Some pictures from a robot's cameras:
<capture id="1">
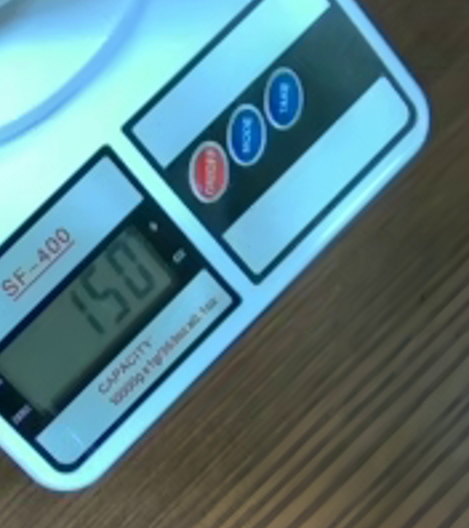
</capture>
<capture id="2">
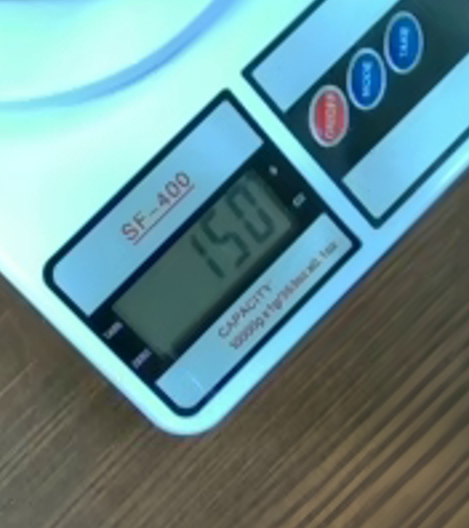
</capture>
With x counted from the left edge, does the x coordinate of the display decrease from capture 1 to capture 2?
No
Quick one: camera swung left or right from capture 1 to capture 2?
Left
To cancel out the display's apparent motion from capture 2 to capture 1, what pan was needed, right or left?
Left
